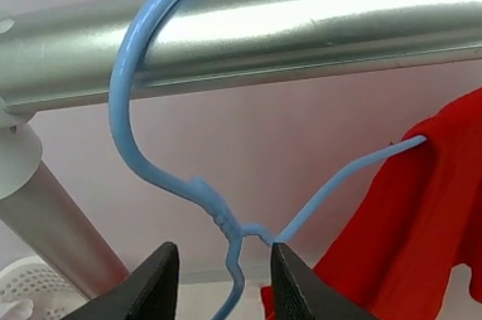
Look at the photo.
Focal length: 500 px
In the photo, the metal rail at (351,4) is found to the right of the gripper.
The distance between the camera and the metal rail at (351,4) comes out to 79 mm.
